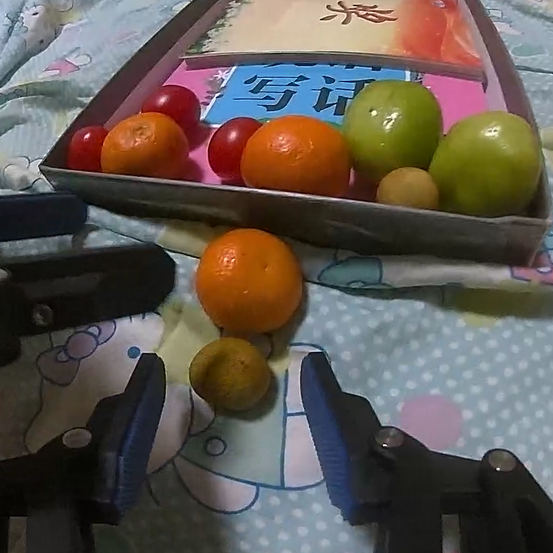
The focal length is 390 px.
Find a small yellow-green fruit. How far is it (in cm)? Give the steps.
Location: (230, 374)
Edges: (203, 346), (260, 403)
Apparent size = √((260 − 203)² + (403 − 346)²) = 81 px
Actual size ≈ 2.8 cm
Depth = focal length × actual size ÷ apparent size = 390 × 2.8 ÷ 81 = 13.5 cm
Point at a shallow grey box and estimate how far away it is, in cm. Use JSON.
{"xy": [291, 209], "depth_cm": 13.2}
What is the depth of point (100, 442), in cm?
7.6
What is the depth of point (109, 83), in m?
0.212
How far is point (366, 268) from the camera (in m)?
0.134
